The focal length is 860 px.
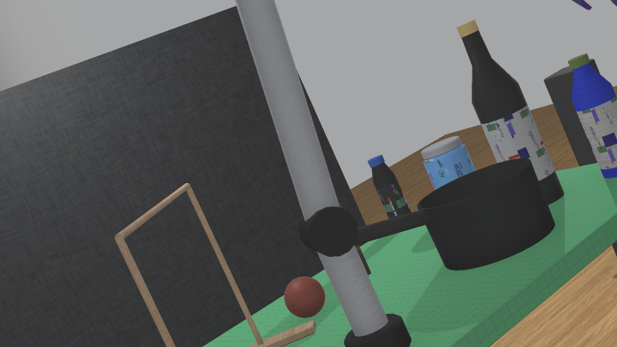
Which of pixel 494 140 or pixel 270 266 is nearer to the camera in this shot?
pixel 494 140

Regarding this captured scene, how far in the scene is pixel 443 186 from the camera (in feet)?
4.230

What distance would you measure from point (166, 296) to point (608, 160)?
0.866 meters

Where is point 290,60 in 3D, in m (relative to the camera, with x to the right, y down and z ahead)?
(-0.020, -0.125, 0.949)

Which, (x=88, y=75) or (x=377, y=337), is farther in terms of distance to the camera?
(x=88, y=75)

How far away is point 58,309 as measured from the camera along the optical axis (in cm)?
156.4

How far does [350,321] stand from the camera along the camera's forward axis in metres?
0.978

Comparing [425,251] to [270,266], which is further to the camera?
[270,266]

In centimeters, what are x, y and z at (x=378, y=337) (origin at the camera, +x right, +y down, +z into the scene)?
(7.7, 18.2, 95.4)

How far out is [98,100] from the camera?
5.482 feet

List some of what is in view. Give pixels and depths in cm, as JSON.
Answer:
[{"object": "ball", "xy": [304, 297], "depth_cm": 125.1}, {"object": "bottle", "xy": [388, 188], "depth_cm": 160.1}, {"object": "pot", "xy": [478, 217], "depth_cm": 113.6}]

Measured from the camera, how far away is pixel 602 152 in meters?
1.294

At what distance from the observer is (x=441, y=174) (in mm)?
1516

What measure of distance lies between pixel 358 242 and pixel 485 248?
16.9 cm

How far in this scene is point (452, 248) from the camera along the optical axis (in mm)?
1171

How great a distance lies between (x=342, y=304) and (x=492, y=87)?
0.484m

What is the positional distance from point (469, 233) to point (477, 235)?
11 mm

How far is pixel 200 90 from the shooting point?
1799 mm
